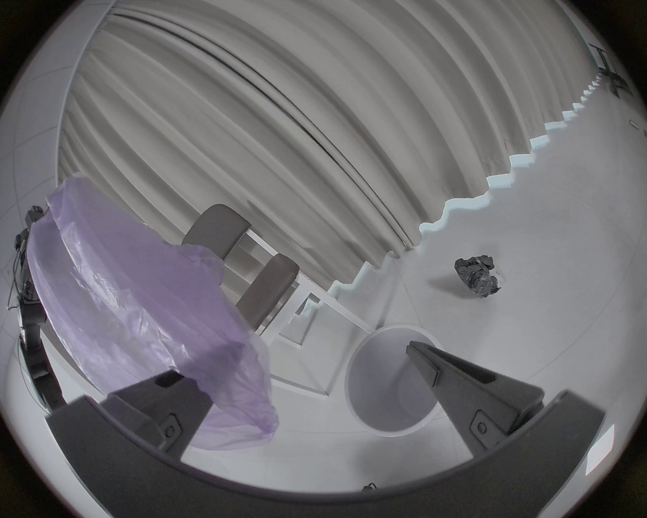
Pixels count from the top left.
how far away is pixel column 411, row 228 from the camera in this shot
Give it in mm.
about 709 mm
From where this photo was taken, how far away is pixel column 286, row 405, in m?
about 0.69 m
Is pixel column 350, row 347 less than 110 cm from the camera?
yep
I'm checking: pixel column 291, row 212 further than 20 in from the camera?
yep
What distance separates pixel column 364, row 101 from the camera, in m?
about 0.48 m
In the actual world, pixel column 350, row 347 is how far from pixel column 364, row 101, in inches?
about 38 in
